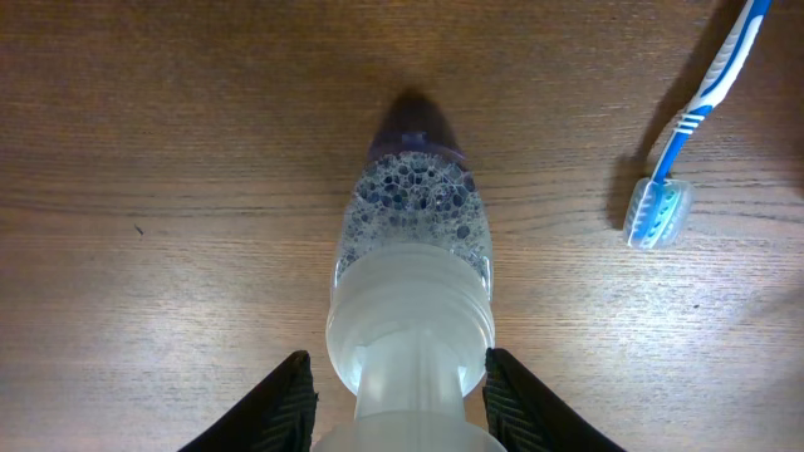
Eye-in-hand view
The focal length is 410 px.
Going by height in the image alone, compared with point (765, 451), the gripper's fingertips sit higher.
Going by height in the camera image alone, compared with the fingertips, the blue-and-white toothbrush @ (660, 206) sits higher.
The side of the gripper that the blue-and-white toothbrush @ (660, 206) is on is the right.
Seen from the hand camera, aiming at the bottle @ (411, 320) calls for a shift up.
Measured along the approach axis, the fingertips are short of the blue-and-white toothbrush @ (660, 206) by 11 centimeters.
